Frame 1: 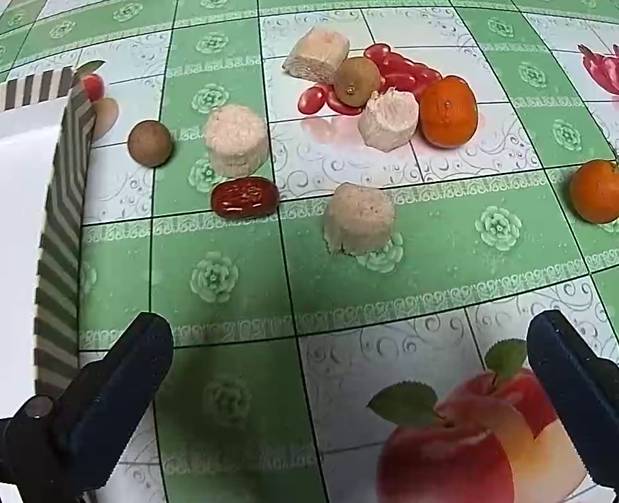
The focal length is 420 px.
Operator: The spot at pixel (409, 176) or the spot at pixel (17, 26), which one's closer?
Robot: The spot at pixel (409, 176).
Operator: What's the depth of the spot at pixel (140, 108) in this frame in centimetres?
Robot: About 21.0 cm.
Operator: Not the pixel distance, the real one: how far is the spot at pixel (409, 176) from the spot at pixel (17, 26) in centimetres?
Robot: About 34.3 cm.
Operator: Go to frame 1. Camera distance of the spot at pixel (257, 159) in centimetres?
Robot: About 18.5 cm.
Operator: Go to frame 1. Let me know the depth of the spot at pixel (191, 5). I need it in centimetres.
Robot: About 24.9 cm.
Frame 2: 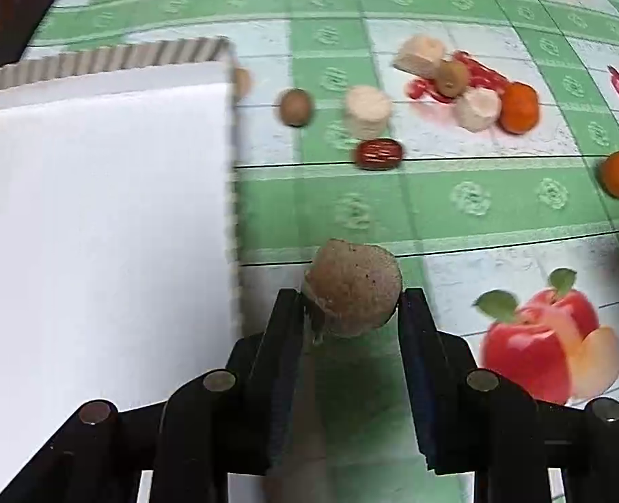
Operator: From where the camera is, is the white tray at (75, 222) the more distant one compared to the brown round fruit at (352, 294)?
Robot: Yep.
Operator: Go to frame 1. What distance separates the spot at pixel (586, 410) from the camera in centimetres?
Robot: About 7.2 cm.
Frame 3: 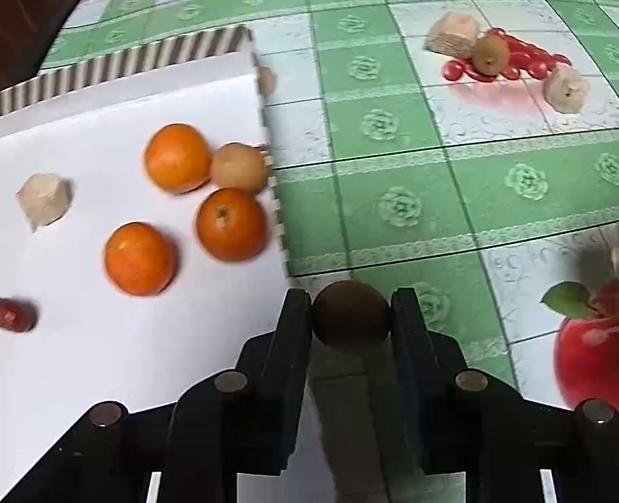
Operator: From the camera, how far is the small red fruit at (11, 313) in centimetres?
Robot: About 16.7 cm.
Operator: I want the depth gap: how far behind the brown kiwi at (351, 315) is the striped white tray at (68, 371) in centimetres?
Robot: About 5.4 cm.
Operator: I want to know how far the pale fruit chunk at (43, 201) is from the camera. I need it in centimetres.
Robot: About 19.2 cm.
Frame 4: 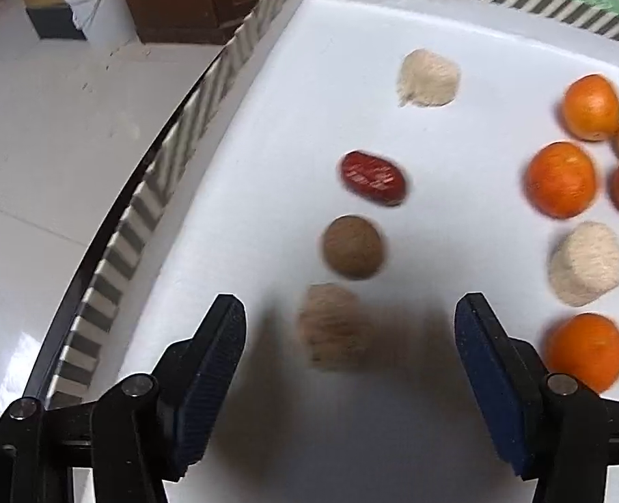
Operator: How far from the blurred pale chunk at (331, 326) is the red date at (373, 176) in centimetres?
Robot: About 6.1 cm.
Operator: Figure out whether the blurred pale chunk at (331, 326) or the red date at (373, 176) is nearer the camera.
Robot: The blurred pale chunk.
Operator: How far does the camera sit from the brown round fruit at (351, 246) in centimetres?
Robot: About 14.3 cm.
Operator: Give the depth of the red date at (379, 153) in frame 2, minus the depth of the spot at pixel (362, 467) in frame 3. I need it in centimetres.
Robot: 7.4 cm.
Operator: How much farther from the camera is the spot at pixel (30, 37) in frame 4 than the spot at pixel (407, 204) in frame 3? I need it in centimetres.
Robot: 156.6 cm.
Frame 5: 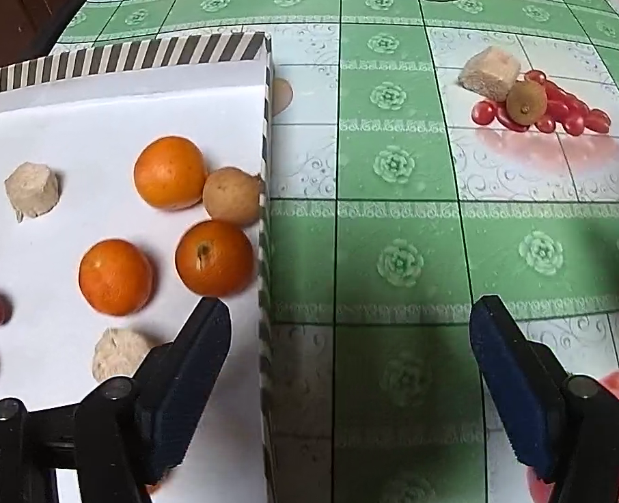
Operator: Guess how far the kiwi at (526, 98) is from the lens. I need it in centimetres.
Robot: About 19.0 cm.
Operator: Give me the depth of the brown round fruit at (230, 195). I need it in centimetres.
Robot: About 16.8 cm.
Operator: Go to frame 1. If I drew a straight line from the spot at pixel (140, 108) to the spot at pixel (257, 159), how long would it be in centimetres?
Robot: About 8.3 cm.
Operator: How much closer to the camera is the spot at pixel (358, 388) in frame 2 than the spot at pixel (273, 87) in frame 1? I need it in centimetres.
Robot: 3.0 cm.
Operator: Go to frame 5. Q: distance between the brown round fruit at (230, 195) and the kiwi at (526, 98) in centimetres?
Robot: About 15.9 cm.
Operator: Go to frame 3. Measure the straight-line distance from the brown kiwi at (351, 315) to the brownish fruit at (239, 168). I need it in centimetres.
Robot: About 9.5 cm.
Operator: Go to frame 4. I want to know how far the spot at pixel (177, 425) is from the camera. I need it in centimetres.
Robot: About 7.4 cm.
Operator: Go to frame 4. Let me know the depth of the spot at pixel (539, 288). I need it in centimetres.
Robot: About 14.7 cm.
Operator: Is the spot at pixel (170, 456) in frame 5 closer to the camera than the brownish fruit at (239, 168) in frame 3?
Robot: Yep.
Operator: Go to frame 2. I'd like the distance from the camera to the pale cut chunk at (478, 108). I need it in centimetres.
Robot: About 23.2 cm.
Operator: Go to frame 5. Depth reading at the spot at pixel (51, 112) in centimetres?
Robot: About 22.5 cm.
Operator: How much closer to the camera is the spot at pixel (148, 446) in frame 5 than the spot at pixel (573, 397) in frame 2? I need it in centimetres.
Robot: 10.5 cm.
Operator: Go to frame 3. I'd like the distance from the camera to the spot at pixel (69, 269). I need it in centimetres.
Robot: About 19.2 cm.
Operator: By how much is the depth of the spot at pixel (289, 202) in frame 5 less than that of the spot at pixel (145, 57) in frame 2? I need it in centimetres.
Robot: 3.5 cm.
